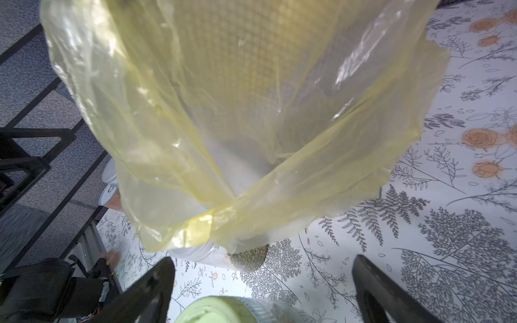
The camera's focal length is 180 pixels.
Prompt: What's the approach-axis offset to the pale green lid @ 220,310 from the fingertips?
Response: Around 0.5 centimeters.

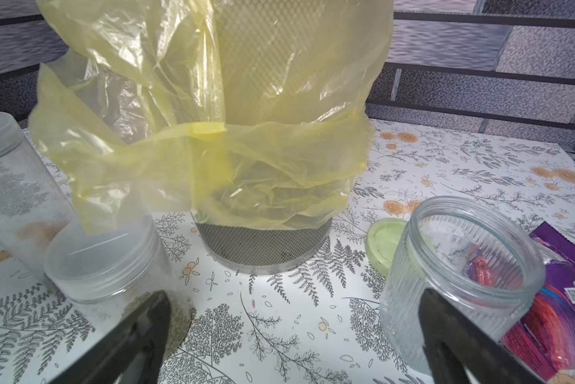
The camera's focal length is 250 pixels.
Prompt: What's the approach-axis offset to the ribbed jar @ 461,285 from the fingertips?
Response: Around 4.5 centimeters.

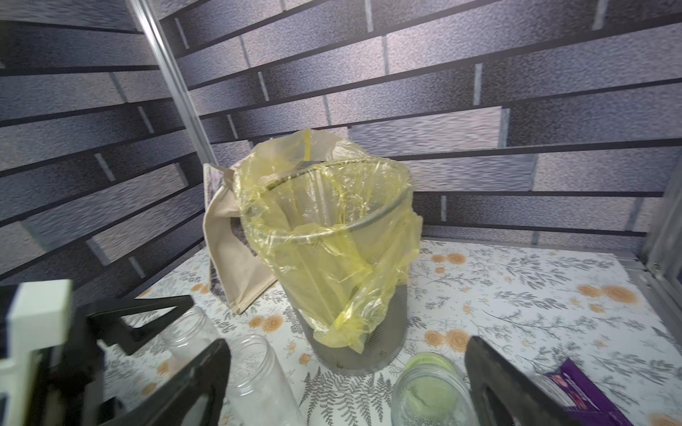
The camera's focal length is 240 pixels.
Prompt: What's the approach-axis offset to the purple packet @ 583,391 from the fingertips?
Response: Around 10.8 centimeters.

